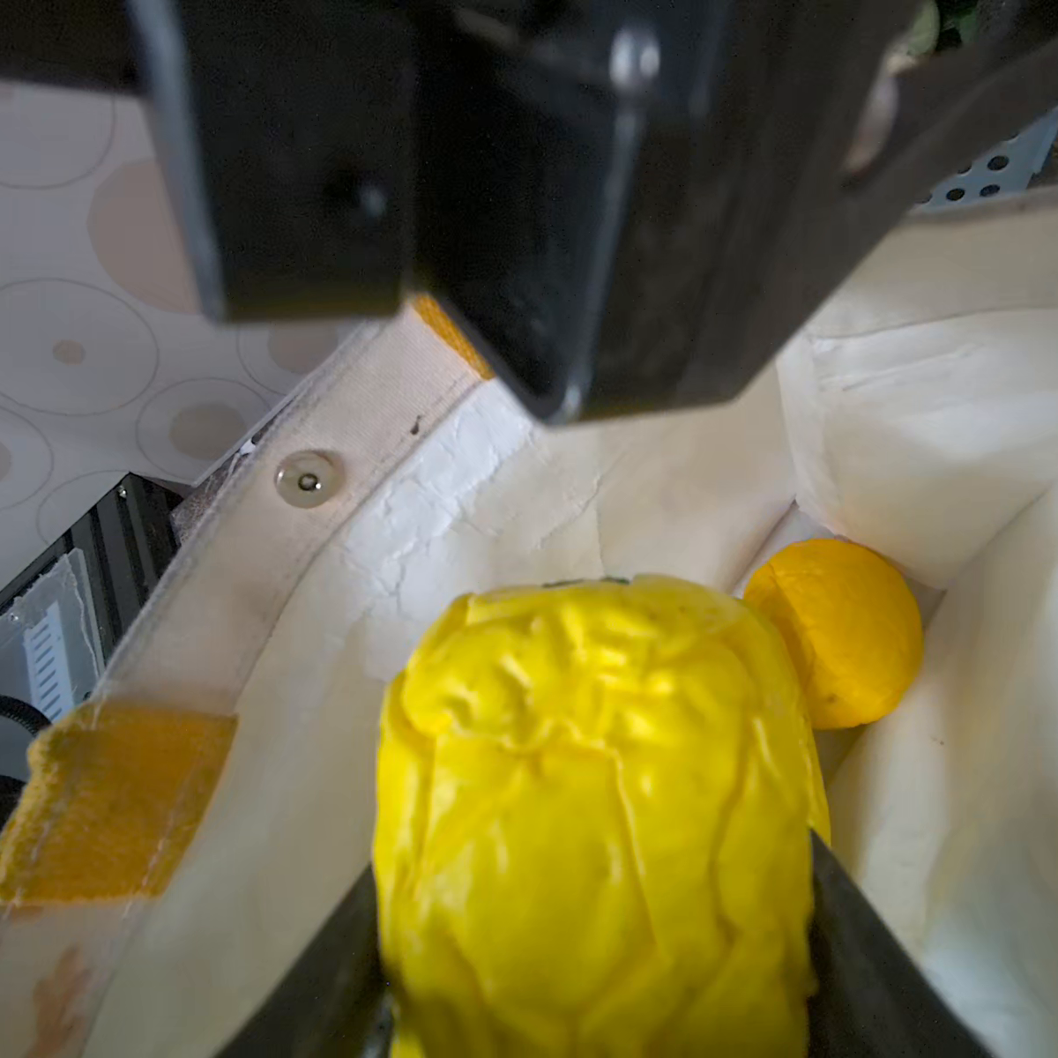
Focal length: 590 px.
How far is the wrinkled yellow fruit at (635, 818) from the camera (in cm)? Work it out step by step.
True size ≈ 5.2 cm
Opposite edges: (377, 818), (807, 818)
Apparent size = 807 − 377 = 430 px
Distance from the camera = focal length × true size / apparent size = 590 × 5.2 / 430 = 7.1 cm
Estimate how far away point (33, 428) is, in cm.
43.6
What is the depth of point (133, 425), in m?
0.47
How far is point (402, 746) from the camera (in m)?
0.07
